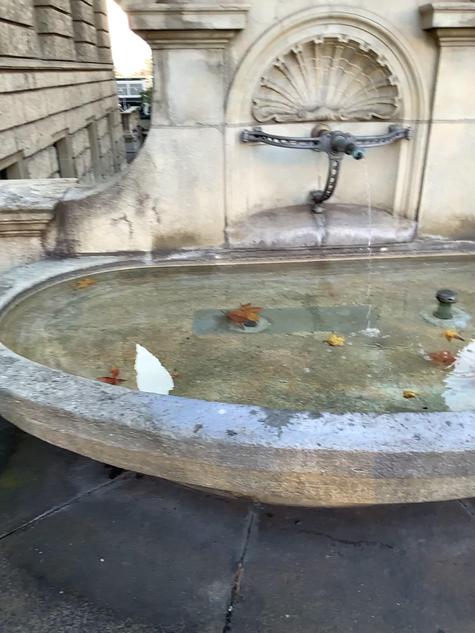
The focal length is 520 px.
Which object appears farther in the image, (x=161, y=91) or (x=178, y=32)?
(x=161, y=91)

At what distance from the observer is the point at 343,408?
2314mm

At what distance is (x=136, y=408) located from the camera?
1.35 m

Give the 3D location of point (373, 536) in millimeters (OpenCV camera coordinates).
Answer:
(503, 833, 1921)

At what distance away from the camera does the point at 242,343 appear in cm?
279

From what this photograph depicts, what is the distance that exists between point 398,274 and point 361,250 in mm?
254

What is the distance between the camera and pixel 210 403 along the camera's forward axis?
54.4 inches

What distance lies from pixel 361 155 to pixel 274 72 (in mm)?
556

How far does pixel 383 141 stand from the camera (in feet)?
7.44

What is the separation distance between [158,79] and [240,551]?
1.88 m

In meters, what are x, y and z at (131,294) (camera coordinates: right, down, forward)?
(-0.50, -0.07, 2.48)

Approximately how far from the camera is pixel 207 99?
87.6 inches

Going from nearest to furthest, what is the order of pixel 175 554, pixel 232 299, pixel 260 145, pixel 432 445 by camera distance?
pixel 432 445
pixel 175 554
pixel 260 145
pixel 232 299

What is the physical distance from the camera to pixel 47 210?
232 centimetres

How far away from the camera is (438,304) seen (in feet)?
8.74

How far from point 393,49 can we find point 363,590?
2106 millimetres

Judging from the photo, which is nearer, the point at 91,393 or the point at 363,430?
the point at 363,430

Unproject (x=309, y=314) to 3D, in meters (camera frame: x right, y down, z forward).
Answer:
(0.38, 0.02, 2.70)

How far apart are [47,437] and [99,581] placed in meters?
0.60

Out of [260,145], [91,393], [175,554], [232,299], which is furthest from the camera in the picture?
[232,299]

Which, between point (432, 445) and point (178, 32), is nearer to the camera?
point (432, 445)

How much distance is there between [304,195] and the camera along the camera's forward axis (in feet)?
8.34

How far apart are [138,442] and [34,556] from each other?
2.96 feet
